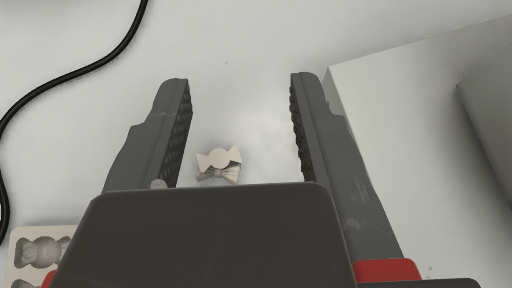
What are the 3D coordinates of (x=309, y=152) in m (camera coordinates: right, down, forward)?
(0.015, 0.002, 0.114)

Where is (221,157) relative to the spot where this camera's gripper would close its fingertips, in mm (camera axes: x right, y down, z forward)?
(-17, 30, 109)

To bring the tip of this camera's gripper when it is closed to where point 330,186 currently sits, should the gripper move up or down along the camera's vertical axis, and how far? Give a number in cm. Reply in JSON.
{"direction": "down", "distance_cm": 3.2}

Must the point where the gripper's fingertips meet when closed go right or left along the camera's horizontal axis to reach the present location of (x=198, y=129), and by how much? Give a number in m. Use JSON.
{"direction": "left", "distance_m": 0.035}

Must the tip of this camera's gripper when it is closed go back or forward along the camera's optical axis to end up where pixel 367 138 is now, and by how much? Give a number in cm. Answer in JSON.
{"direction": "forward", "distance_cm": 4.3}

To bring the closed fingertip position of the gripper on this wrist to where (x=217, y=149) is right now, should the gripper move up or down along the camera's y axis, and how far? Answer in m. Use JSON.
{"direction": "down", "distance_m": 0.025}

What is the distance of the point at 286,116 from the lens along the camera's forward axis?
0.293m

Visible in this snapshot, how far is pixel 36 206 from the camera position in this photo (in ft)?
0.915

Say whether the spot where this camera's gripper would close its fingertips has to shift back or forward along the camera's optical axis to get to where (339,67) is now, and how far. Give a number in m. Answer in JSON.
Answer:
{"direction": "forward", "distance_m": 0.053}

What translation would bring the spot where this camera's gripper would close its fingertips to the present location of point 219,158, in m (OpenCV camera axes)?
(-0.019, 0.031, 0.108)

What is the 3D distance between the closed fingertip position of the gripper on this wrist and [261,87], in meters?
0.134

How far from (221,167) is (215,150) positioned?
13mm

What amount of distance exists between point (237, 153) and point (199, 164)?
28 millimetres

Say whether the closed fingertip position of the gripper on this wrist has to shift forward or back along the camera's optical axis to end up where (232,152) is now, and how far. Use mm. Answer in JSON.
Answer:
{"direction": "forward", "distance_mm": 112}

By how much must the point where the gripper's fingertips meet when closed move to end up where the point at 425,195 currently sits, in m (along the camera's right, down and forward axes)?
(0.092, 0.047, 0.035)

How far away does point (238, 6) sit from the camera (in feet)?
1.037

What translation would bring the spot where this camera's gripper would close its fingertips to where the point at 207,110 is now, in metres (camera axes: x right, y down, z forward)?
(-0.029, -0.004, 0.128)

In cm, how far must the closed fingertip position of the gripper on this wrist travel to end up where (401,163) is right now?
9.6

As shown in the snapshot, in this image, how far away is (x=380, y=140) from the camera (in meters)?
0.209
